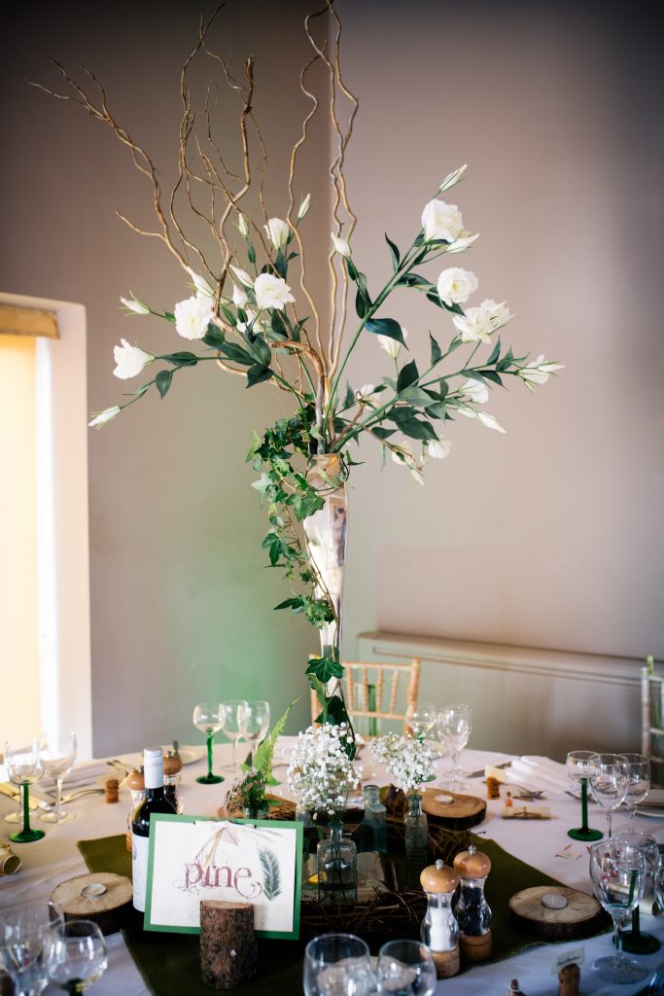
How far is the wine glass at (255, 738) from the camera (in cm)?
202.1
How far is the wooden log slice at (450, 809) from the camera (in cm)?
180.7
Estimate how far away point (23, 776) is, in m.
1.789
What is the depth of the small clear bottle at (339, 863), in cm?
142.1
